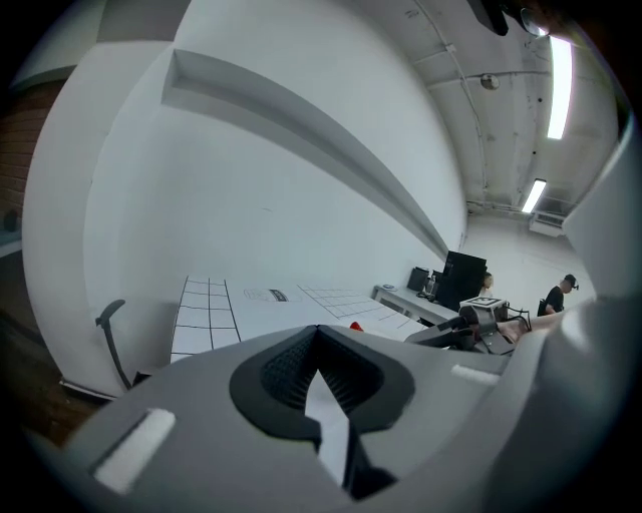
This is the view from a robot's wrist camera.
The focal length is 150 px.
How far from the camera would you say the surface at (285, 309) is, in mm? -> ~412mm.
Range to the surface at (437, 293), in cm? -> ~107.0cm.
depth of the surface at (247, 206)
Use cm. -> ~54.3cm.
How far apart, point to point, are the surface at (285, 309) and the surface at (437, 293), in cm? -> ~128.8cm.
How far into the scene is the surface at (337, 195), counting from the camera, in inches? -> ~29.9in.
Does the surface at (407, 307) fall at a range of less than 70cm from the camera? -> No.
